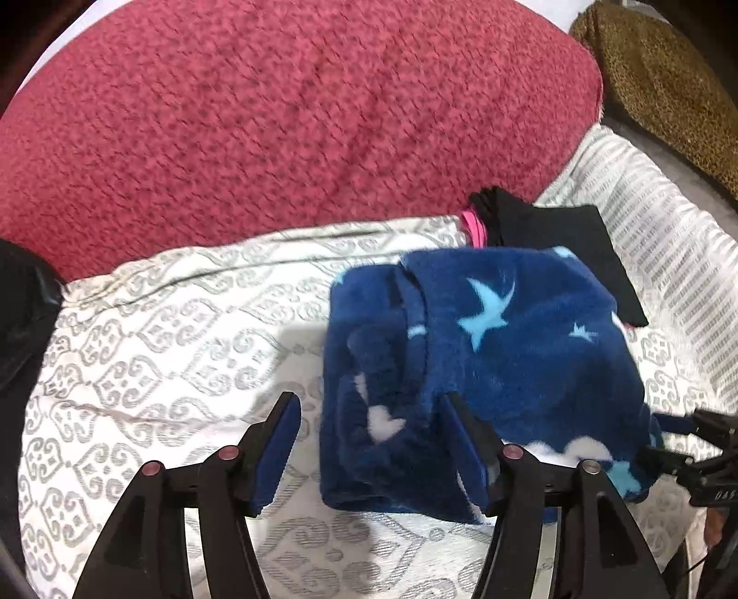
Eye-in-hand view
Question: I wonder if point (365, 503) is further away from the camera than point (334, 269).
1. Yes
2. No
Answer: 2

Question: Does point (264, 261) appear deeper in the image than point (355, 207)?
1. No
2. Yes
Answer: 1

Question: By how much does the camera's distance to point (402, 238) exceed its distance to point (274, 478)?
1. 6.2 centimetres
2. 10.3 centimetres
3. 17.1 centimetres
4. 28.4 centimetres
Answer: 4

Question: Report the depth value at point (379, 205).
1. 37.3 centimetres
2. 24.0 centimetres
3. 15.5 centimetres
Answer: 1

